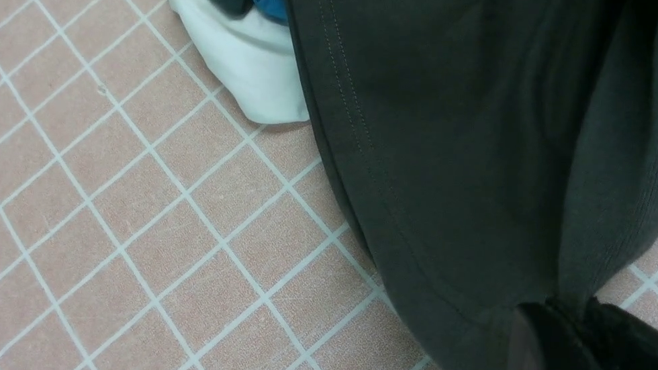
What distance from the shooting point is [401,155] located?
1.031ft

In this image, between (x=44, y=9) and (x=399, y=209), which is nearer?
(x=399, y=209)

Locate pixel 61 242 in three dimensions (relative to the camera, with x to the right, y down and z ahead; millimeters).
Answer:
(-157, 34, 360)

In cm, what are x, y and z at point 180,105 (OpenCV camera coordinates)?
(-9.0, -4.8, 37.1)

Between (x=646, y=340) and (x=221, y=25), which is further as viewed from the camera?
(x=221, y=25)

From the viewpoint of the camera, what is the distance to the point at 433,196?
303 mm

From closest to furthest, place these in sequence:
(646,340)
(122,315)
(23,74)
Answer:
(646,340), (122,315), (23,74)

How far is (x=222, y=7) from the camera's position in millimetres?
358

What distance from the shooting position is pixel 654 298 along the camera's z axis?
0.892ft

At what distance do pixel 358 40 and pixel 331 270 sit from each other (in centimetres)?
12.7

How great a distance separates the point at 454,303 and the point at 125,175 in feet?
0.681

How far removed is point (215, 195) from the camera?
0.345 meters

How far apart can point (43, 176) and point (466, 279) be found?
0.263m

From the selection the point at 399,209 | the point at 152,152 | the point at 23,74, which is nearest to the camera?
the point at 399,209

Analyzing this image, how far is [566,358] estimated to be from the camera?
9.5 centimetres

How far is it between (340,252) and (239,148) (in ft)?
0.289

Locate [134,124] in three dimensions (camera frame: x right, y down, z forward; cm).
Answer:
(-11.9, -3.7, 37.4)

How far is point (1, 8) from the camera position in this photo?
1.427ft

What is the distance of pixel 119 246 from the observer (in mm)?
349

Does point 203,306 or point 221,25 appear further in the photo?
point 221,25

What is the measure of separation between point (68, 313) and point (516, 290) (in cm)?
24.3

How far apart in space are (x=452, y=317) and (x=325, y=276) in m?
0.072

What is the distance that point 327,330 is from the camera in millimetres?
303
